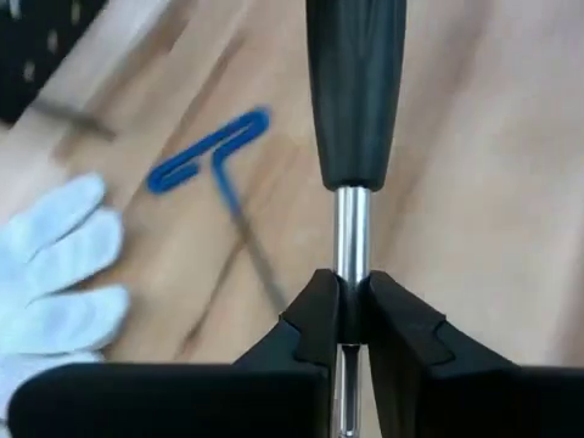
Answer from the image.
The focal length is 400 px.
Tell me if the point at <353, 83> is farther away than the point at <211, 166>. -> no
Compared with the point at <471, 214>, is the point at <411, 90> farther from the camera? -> yes
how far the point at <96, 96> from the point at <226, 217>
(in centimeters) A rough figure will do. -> 16 cm
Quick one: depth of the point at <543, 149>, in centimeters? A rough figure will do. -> 16 cm
